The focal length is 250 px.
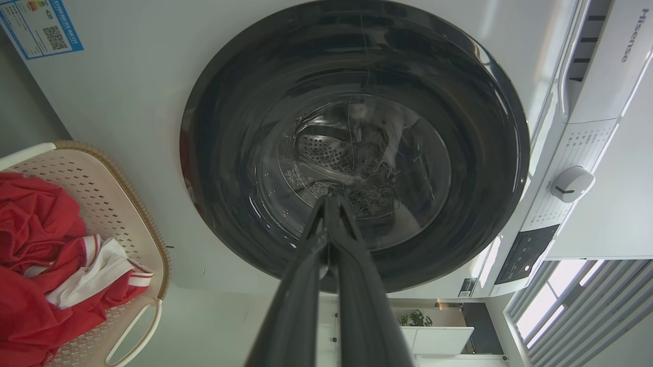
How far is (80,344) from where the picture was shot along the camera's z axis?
34.3cm

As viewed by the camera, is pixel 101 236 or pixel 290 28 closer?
pixel 290 28

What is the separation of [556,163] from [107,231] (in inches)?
27.57

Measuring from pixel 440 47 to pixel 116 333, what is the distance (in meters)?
0.59

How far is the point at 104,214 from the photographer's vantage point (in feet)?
1.25

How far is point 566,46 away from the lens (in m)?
0.26

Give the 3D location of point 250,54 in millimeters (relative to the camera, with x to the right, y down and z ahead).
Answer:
(-85, -159, 278)

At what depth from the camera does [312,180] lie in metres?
0.43

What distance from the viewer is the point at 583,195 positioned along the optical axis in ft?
1.16

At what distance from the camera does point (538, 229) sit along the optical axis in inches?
16.79

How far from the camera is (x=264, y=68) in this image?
29.0cm

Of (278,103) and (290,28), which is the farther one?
(278,103)

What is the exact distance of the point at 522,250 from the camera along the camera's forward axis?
45.7 centimetres

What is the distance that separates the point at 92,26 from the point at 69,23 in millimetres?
34

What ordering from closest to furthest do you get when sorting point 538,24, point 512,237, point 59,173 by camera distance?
point 538,24 < point 59,173 < point 512,237

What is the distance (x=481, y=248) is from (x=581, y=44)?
0.29 metres

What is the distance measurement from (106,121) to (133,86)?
0.276ft

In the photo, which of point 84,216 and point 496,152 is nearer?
point 496,152

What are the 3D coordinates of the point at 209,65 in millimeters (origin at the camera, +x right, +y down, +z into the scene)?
(-134, -151, 285)

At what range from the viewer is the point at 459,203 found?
1.200 feet

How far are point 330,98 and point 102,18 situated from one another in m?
0.29

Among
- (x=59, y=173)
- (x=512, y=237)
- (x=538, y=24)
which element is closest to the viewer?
(x=538, y=24)

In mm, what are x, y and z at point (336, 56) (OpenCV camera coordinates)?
(12, -156, 279)
